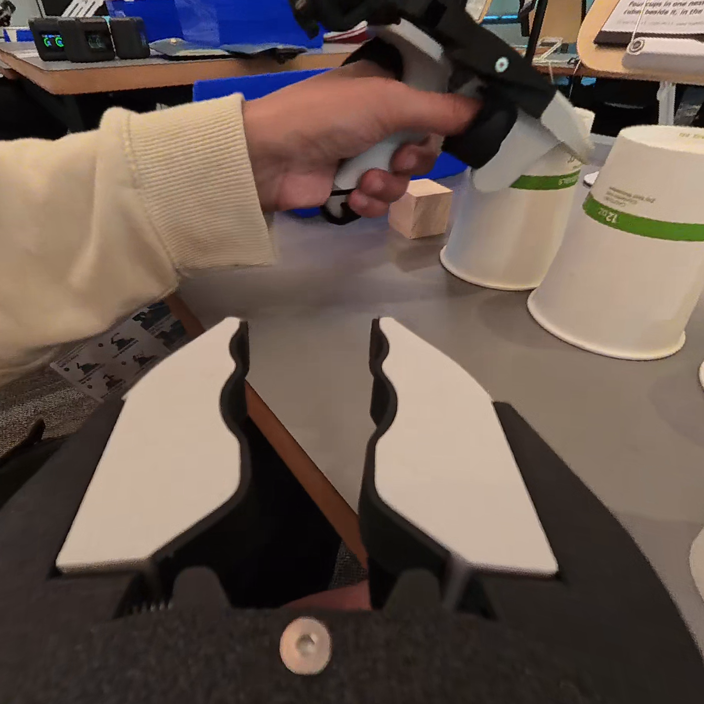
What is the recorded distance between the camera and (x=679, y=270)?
0.238 m

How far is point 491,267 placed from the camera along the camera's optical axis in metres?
0.320

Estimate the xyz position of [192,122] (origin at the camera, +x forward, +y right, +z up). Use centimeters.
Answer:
(21.5, -8.5, 12.0)

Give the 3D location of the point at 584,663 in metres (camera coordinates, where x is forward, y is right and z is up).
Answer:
(0.054, 0.028, -0.038)

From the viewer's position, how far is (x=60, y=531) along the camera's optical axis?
61 millimetres

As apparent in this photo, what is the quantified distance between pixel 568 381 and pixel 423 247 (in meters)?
0.181

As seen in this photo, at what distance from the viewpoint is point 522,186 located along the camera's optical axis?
0.287 metres

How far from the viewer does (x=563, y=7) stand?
238.8 centimetres

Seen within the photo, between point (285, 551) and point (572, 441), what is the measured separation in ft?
0.522

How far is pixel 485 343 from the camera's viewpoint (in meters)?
0.271

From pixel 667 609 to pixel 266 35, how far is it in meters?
1.112

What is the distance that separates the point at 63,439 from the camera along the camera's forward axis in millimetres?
363

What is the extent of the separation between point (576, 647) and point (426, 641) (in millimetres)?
20

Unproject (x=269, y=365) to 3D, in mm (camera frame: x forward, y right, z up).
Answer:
(243, -50, -8)

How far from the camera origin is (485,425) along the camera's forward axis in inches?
3.51

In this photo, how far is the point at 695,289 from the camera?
0.248 metres

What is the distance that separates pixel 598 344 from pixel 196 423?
0.839ft
